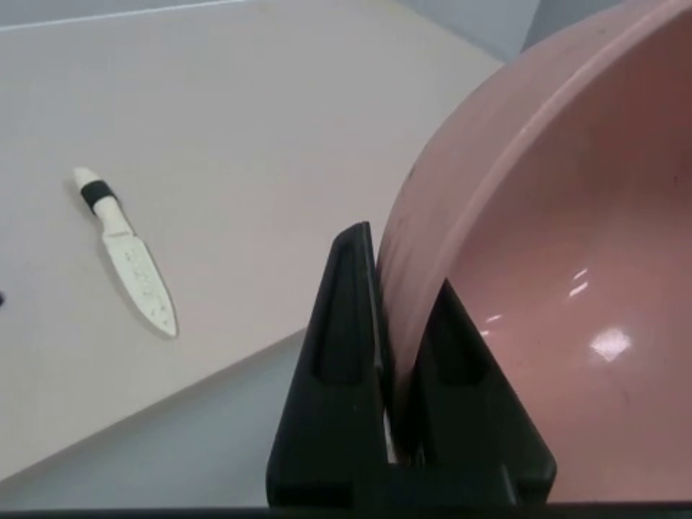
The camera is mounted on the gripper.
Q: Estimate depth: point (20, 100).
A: 431mm
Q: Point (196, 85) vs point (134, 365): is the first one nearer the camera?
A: no
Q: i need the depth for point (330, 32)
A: 647mm
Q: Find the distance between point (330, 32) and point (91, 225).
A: 448mm
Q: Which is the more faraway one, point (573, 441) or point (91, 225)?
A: point (91, 225)
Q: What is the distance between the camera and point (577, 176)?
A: 134mm
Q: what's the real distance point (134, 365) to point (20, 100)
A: 311mm
